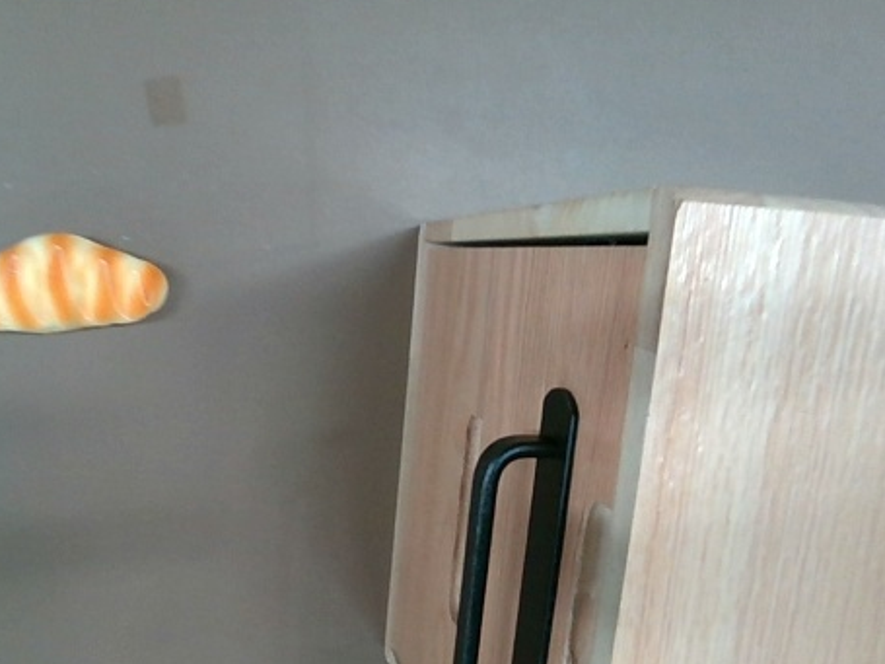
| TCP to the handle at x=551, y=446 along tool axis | 6in |
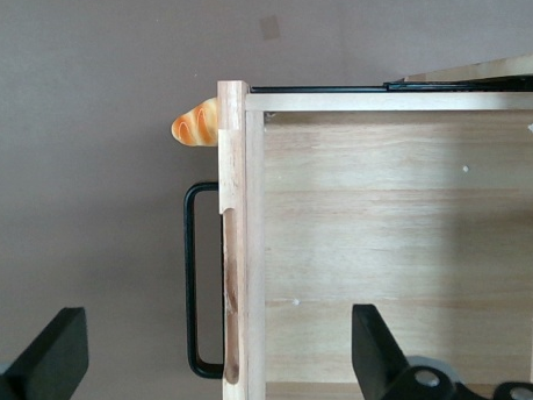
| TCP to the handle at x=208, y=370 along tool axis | 8in |
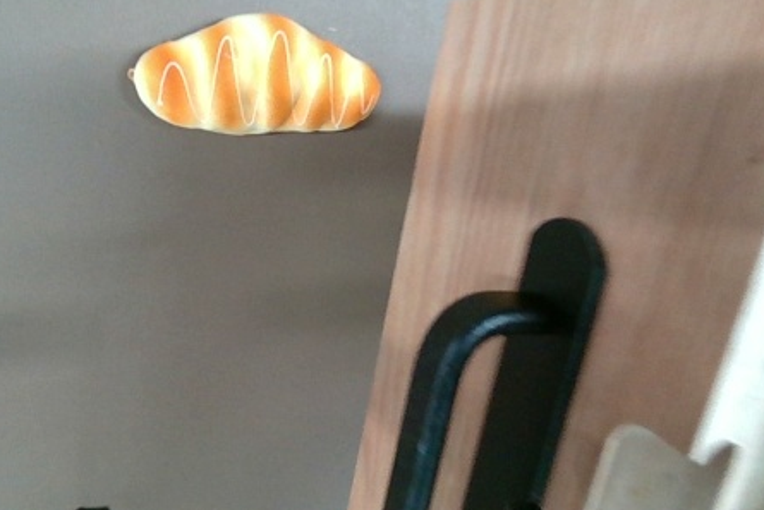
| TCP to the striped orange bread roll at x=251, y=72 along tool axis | 8in |
